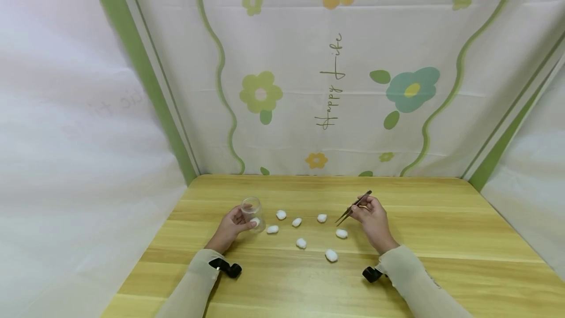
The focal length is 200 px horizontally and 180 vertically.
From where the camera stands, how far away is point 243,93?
1.963 feet

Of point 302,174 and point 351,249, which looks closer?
point 351,249

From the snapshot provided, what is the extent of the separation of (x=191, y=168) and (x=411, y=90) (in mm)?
791

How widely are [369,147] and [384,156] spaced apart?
7.3 centimetres

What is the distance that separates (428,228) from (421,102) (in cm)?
39.1

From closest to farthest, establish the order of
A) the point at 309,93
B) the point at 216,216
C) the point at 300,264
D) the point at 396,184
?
the point at 300,264 < the point at 309,93 < the point at 216,216 < the point at 396,184

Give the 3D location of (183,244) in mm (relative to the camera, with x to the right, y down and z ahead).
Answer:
(-281, 268, 580)

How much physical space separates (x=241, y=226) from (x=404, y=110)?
580 millimetres

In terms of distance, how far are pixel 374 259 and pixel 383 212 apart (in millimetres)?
141

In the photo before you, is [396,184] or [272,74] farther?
[396,184]

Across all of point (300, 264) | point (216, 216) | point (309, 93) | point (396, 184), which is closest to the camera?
point (300, 264)

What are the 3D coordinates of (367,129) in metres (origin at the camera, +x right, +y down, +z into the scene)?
(0.268, -0.104, 0.646)

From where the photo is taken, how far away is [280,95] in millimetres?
599

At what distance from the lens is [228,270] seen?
1.593 ft

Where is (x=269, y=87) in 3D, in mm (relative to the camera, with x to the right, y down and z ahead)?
(-37, -228, 585)

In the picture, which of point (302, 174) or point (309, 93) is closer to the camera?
point (309, 93)

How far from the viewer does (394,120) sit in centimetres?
61.4

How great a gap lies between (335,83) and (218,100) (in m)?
0.351

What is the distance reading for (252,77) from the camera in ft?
1.864

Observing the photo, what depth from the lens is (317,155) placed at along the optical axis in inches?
28.72

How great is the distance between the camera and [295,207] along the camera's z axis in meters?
0.666

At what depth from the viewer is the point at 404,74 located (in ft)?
1.723

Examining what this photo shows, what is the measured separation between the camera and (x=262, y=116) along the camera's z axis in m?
0.643
